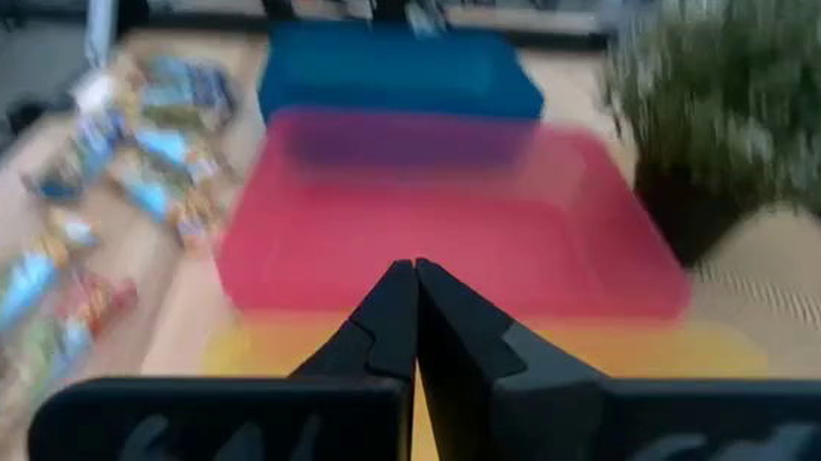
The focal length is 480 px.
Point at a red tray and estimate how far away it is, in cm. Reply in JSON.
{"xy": [493, 198], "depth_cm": 41.9}
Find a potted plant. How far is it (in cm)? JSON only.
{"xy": [722, 73], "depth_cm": 26.0}
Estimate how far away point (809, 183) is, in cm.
25.0
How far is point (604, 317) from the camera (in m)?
0.262
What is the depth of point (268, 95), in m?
0.452
